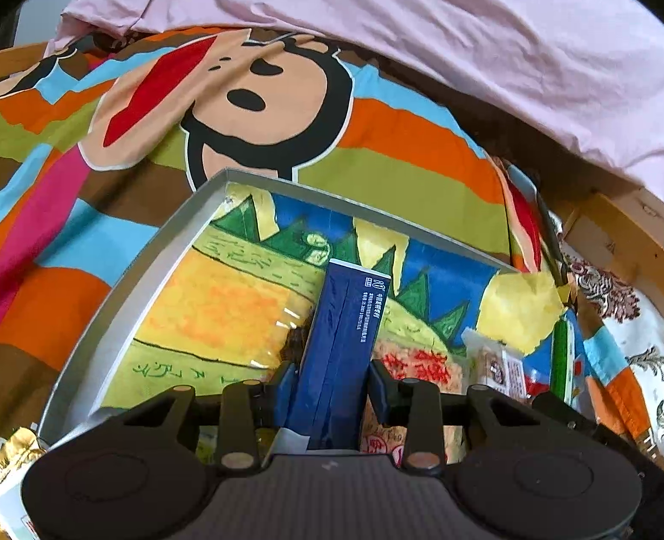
spatial distance the surface at (438, 332) to the surface at (444, 297) = 1.7 inches
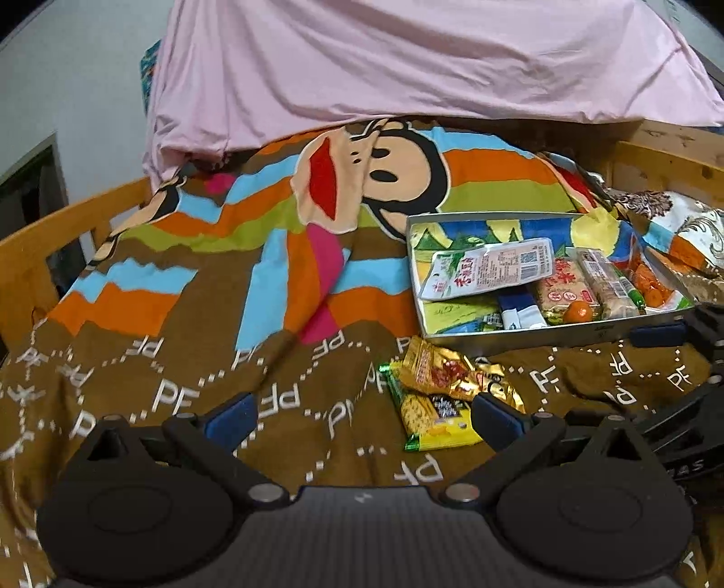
spatial distance the surface at (497, 290) to the surface at (498, 296) = 0.5 inches
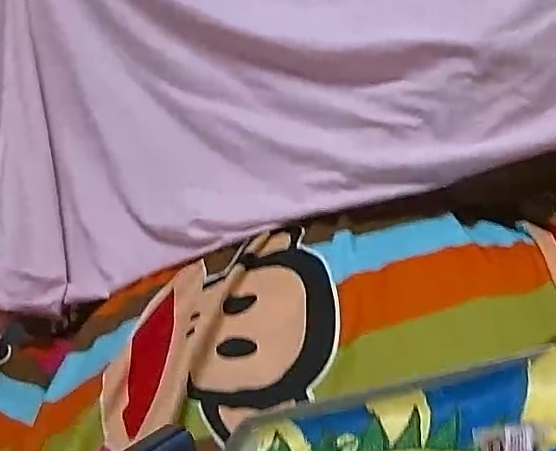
spatial distance the surface at (276, 211) to the surface at (22, 193) = 18.9 inches
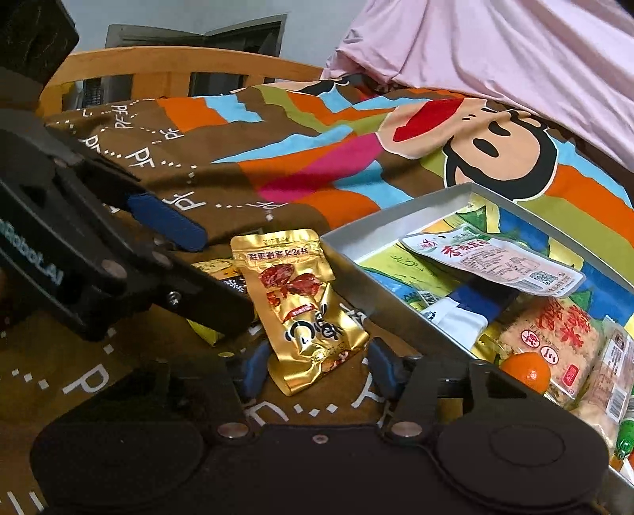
spatial distance the surface at (150, 94) to the surface at (181, 321) = 20.7 inches
